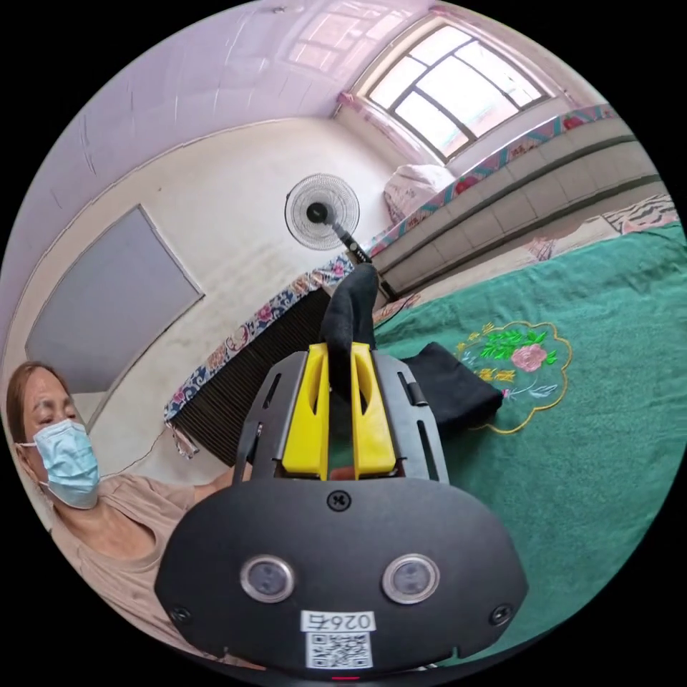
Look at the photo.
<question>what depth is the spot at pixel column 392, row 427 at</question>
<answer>0.07 m</answer>
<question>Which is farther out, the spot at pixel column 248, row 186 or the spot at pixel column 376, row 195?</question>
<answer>The spot at pixel column 376, row 195</answer>
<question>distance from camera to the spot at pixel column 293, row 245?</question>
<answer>1.49 m</answer>
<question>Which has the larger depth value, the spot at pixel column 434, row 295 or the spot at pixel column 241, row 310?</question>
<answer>The spot at pixel column 241, row 310</answer>
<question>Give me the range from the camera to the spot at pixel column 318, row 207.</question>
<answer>1.05 m</answer>
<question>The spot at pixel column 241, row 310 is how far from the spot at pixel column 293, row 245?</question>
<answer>0.68 m</answer>
